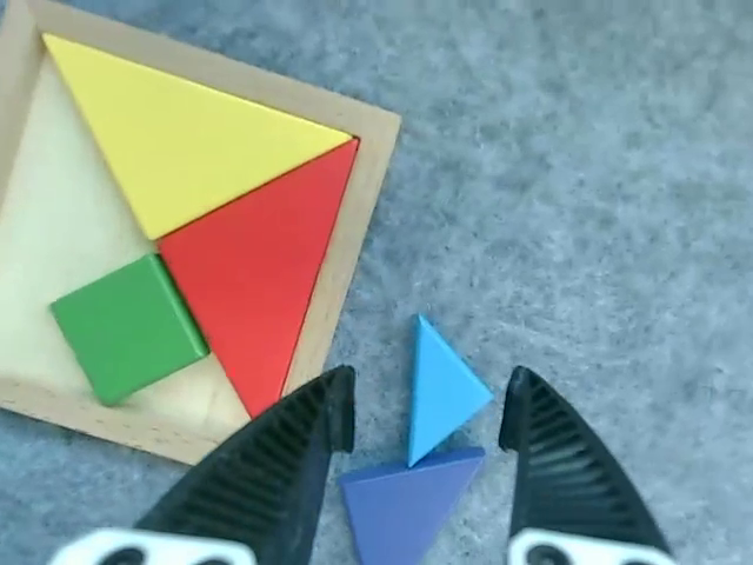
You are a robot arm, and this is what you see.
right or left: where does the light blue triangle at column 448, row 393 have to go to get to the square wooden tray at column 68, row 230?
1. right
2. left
2
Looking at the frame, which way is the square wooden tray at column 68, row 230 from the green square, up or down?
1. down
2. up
2
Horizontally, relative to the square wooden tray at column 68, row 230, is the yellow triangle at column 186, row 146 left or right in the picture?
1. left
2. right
2
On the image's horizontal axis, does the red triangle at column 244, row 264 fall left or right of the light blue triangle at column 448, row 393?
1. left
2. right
1
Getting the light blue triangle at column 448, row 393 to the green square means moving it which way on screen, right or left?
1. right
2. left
2
